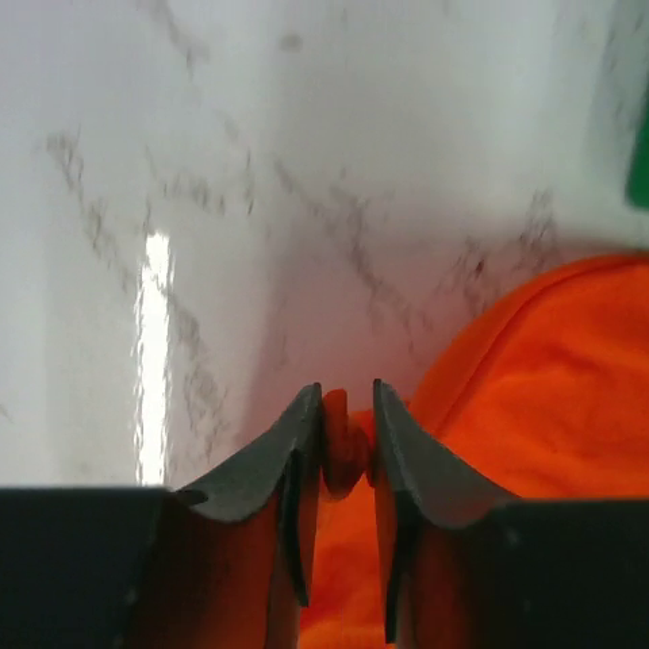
(1) Looking at this image, is the orange shirt at x=587, y=392 placed to the right or the left of the orange cloth at x=346, y=436?
Solution: right
(2) hey, quick one: if someone slid the orange shirt at x=587, y=392 over to the orange cloth at x=346, y=436, would it be getting closer to the camera or farther from it?
Solution: closer
